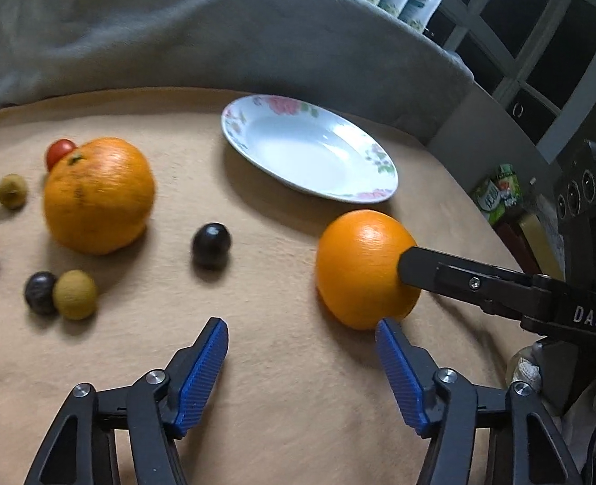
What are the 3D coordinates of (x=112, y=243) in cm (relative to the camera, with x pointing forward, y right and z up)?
(12.2, -9.8, 0.0)

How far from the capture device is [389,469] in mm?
106

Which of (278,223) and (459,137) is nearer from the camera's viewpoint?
(278,223)

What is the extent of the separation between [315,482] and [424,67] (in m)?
0.489

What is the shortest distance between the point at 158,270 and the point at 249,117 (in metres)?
0.182

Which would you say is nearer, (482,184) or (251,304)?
(251,304)

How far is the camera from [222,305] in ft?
0.477

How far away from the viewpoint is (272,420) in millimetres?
112

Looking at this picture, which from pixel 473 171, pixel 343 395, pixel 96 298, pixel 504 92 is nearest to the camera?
pixel 96 298

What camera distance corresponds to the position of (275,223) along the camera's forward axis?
201 millimetres

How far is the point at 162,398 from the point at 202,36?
0.297 meters

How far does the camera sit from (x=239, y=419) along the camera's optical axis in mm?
108

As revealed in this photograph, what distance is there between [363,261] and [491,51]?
1.841 m

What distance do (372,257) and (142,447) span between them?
0.409 feet

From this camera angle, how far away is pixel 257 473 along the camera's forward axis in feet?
0.300

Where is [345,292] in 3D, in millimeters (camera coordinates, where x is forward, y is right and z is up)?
(137, 24, -26)

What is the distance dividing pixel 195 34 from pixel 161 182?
0.164 m

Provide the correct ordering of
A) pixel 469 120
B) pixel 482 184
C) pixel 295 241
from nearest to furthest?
pixel 295 241, pixel 469 120, pixel 482 184

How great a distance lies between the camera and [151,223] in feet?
0.530

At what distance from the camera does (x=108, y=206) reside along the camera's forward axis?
0.362 feet

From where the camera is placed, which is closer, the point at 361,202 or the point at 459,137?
the point at 361,202

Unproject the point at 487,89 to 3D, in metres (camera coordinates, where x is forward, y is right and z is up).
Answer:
(1.315, 1.267, 1.050)

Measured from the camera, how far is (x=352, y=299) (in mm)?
136
